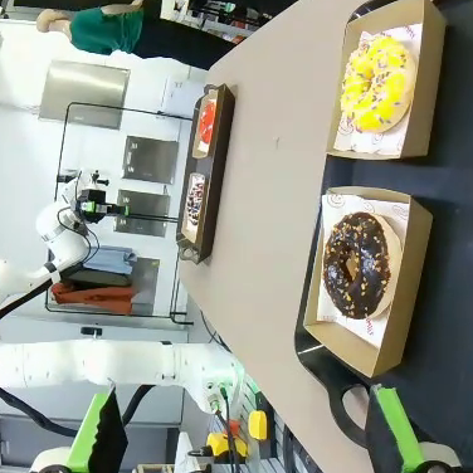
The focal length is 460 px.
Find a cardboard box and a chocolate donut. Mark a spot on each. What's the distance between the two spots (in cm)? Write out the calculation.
Cardboard box: pixel (365, 357), depth ≈ 36.3 cm
Chocolate donut: pixel (362, 249), depth ≈ 36.9 cm
Offset in the image plane ≈ 9.0 cm
Depth offset = 36.9 − 36.3 = 0.6 cm
Total distance = √(offset in the image plane² + depth offset²) = √(9.0² + 0.6²) = 9.0 cm
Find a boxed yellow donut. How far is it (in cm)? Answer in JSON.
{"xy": [381, 118], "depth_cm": 36.0}
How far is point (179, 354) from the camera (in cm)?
111.5
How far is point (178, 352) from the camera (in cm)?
111.7
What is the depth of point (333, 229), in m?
0.415
